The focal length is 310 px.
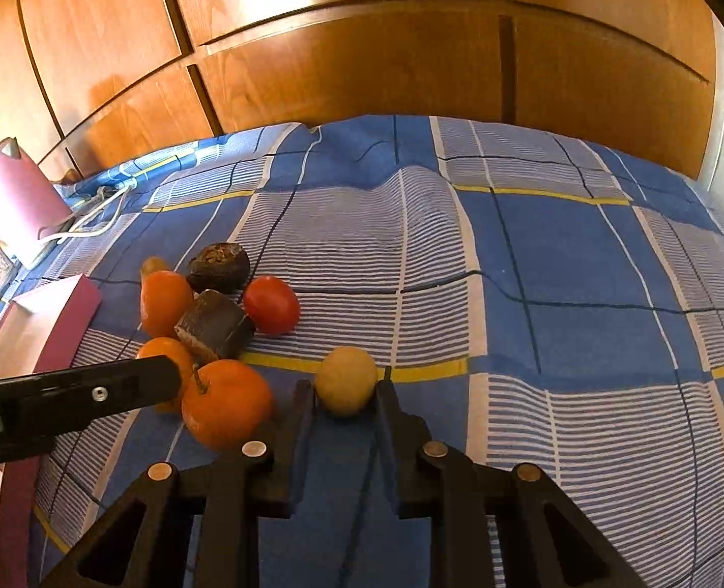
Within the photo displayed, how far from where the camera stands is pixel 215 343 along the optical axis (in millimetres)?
127

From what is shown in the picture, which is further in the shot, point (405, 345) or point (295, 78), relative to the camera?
point (295, 78)

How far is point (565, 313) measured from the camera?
138 millimetres

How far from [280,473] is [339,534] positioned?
48 millimetres

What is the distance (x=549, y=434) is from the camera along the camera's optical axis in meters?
0.098

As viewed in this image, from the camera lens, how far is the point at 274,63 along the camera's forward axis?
290mm

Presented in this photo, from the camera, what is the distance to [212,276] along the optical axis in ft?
0.540

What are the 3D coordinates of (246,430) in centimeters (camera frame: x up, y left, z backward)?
(-4.9, 4.1, -10.0)

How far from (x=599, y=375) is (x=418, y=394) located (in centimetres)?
8.9

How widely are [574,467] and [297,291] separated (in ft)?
0.533

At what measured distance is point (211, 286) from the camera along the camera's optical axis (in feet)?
0.540

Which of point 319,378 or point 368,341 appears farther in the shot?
point 368,341

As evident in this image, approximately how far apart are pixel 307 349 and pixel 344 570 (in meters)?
0.101

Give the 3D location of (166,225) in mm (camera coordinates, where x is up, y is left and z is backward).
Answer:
(69, 190, -258)

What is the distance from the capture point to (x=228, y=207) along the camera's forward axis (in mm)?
252

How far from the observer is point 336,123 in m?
0.315

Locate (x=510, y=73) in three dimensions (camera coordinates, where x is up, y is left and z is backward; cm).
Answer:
(25.2, -17.3, -26.2)

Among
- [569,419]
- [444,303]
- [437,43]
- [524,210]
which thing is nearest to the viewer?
[569,419]

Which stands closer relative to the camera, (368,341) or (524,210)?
(368,341)

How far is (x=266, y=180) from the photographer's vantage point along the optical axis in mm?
261

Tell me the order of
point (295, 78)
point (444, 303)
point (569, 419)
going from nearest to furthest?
1. point (569, 419)
2. point (444, 303)
3. point (295, 78)

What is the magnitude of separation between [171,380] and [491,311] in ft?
0.446

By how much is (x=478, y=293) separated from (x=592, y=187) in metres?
0.184
